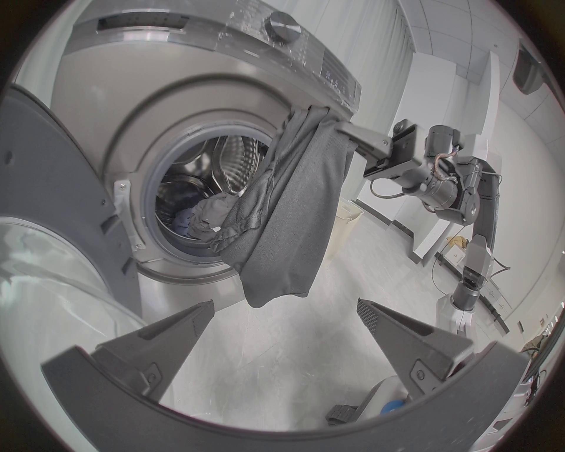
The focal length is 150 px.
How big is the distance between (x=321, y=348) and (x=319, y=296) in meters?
0.264

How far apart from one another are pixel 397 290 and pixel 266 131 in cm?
130.1

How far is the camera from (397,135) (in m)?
0.146

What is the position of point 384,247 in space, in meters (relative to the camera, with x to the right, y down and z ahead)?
(1.098, 0.235, 1.437)

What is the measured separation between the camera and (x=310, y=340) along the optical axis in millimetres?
525

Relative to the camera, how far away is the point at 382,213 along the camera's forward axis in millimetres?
2142

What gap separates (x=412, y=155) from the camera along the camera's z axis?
118 mm

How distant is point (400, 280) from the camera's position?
1.025 metres

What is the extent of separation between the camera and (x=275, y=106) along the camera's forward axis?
0.223m

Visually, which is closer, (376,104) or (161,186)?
(161,186)

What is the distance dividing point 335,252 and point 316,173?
98.2 centimetres

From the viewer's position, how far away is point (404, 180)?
0.171 metres

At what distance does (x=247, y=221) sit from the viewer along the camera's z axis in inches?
7.28

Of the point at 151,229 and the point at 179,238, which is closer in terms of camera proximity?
the point at 151,229

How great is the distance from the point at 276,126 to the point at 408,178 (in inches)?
9.29

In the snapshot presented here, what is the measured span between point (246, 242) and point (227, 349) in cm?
48.8

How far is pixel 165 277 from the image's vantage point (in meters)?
0.280

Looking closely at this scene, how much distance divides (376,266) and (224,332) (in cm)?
116.5

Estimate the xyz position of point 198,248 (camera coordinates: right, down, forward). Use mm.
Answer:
(-215, 59, 359)

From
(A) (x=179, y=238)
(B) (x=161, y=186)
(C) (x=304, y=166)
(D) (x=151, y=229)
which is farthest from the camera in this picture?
(B) (x=161, y=186)

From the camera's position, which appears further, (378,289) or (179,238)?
(378,289)

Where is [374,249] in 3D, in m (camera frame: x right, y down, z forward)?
(0.880, 0.235, 1.313)

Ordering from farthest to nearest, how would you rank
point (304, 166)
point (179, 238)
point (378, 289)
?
1. point (378, 289)
2. point (179, 238)
3. point (304, 166)
